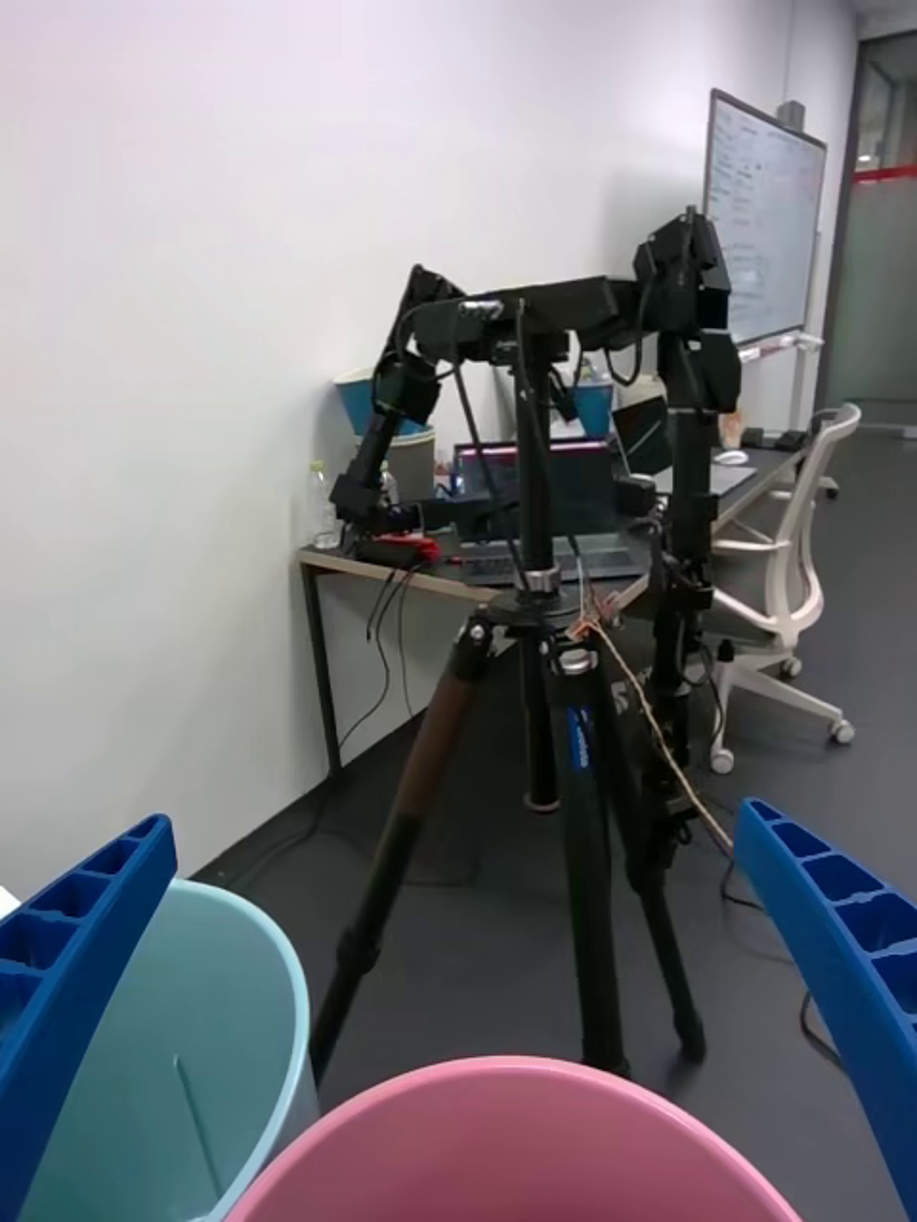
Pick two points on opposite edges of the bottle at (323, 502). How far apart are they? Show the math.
True span ≈ 20.1 cm
Edges: (323, 466), (323, 548)
Span in pixels = 548 - 466 = 82 px
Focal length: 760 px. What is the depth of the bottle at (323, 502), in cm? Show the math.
Distance from the camera = focal length · true span / span in pixels = 760 · 20.1 / 82 = 186.3 cm
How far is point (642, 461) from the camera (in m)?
2.220
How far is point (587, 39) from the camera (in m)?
2.365
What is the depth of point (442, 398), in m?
2.076
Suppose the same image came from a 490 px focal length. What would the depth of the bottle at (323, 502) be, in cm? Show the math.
Distance from the camera = focal length · true span / span in pixels = 490 · 20.1 / 82 = 120.1 cm
